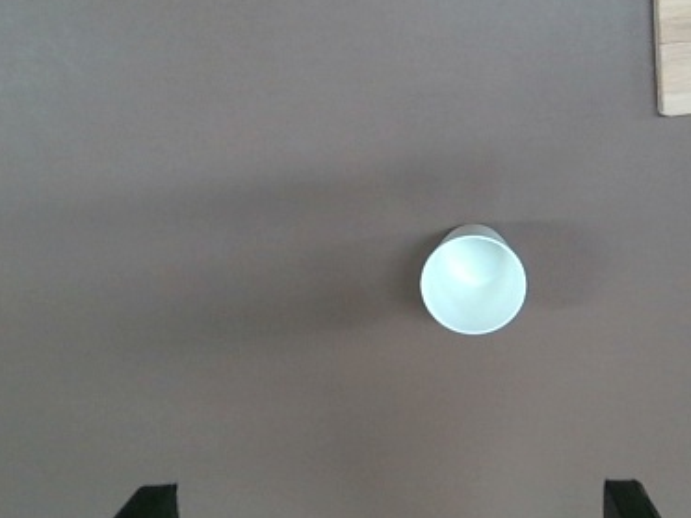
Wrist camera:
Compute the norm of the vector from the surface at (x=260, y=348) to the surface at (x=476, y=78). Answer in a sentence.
From the surface at (x=260, y=348) to the surface at (x=476, y=78) it is 0.30 m.
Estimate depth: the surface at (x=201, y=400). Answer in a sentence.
The camera is separated from the surface at (x=201, y=400) by 0.67 m.
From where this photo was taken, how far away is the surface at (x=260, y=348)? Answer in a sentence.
The surface at (x=260, y=348) sits 0.65 m from the camera.
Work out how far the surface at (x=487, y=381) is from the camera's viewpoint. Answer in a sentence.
From where the picture was taken, the surface at (x=487, y=381) is about 0.62 m away.
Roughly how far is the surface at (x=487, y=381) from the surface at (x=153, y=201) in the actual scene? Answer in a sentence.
As the crow flies, the surface at (x=487, y=381) to the surface at (x=153, y=201) is 0.32 m.
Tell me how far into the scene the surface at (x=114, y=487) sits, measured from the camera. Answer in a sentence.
The estimated depth of the surface at (x=114, y=487) from the camera is 0.71 m.
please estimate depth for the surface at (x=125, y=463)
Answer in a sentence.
Measured from the camera, the surface at (x=125, y=463) is 0.70 m away.
